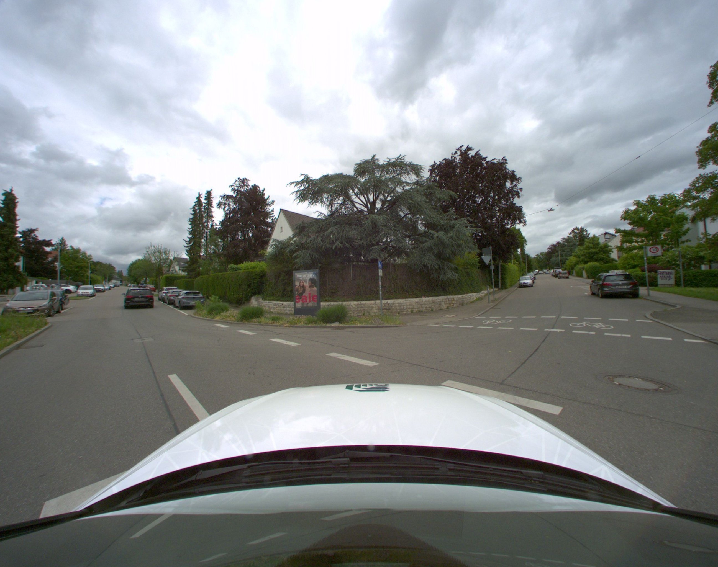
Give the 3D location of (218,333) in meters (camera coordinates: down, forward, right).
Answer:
(1.88, 9.93, -5.36)

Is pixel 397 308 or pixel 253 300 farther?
pixel 253 300

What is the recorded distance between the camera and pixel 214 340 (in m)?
8.43

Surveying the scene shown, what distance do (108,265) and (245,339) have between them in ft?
321

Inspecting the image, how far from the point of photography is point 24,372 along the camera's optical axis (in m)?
5.49

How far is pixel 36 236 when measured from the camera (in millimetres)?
58934

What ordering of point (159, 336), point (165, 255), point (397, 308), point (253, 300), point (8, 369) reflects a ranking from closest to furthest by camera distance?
point (8, 369), point (159, 336), point (397, 308), point (253, 300), point (165, 255)

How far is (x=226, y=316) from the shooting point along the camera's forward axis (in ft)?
46.8

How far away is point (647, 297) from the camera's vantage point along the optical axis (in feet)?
49.5

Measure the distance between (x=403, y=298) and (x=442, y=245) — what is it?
402cm

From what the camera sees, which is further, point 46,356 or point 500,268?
point 500,268

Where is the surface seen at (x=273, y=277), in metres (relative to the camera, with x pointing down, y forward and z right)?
(-0.28, 19.02, -6.42)

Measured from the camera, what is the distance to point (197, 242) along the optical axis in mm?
44873

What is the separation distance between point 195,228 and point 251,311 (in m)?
41.1

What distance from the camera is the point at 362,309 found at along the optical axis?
15942 millimetres

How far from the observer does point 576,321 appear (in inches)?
374

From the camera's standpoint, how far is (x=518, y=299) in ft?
68.3

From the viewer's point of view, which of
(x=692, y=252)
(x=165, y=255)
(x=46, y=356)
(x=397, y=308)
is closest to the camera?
(x=46, y=356)

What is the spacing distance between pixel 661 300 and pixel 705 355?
39.2ft

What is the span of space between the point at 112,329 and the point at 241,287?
900 cm

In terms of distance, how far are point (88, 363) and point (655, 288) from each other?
2992cm

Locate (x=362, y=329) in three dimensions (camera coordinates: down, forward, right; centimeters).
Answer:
(181, 1040, -5)

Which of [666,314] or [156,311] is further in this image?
[156,311]
